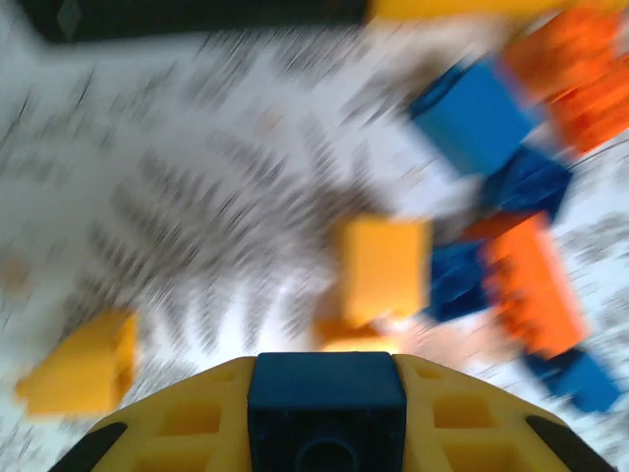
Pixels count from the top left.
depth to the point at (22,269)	6.2 inches
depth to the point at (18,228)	6.2 inches
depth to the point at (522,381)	8.0 inches
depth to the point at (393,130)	7.2 inches
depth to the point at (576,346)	7.2 inches
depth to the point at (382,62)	7.1 inches
